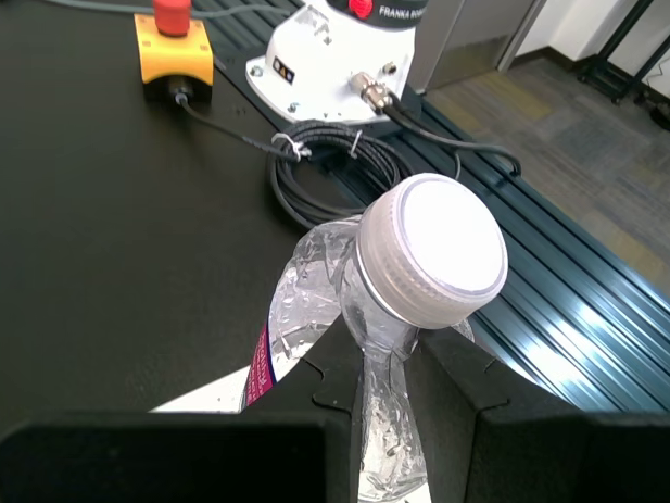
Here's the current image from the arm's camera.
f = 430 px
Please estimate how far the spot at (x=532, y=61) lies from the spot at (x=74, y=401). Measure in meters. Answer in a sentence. The spot at (x=532, y=61) and the spot at (x=74, y=401) are 3.61 meters apart.
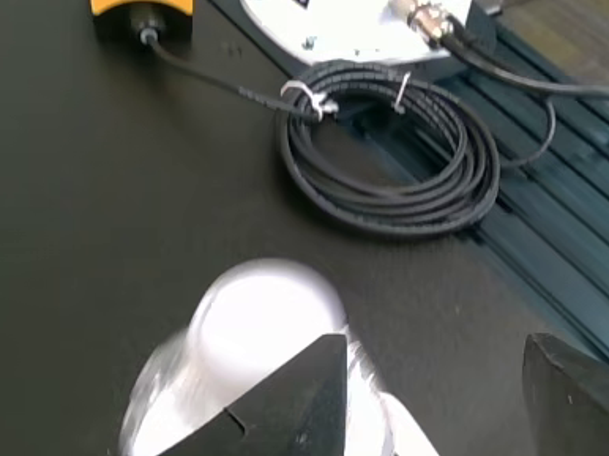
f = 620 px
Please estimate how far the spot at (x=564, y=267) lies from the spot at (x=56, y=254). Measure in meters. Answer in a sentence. The spot at (x=564, y=267) and the spot at (x=56, y=254) are 0.33 meters apart.
